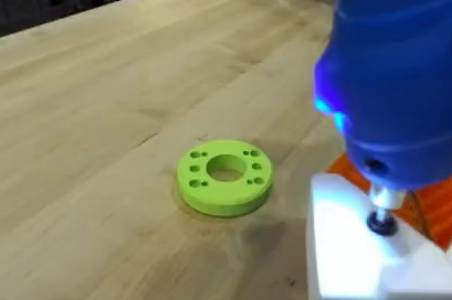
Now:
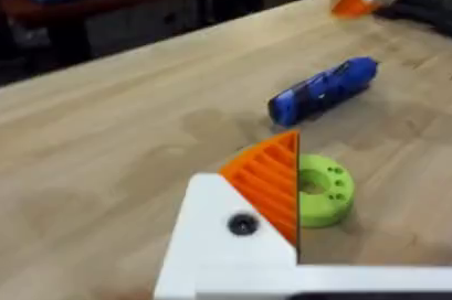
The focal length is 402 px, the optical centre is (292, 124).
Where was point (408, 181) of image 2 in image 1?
[324, 156]
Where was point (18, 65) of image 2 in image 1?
out of view
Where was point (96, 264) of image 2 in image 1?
out of view
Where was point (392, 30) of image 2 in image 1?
[300, 4]
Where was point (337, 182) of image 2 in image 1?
[254, 165]
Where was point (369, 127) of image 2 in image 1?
[283, 105]
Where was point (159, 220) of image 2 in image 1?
[55, 230]
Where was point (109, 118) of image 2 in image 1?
out of view
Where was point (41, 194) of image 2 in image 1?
out of view
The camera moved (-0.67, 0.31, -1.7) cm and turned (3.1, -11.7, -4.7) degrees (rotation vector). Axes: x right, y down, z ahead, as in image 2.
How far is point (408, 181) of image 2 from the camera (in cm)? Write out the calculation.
Match in image 1: (324, 156)
Lens distortion: small
Without the rotation = (324, 156) rotated by (-3.1, 11.7, 4.7) degrees = (406, 186)
Disparity in y = 186 - 181 = 5 px, too small to triangulate
Estimated depth: about 44.3 cm
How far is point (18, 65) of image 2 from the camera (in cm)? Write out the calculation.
Match in image 1: out of view, so can't triangulate
Estimated depth: about 221.8 cm
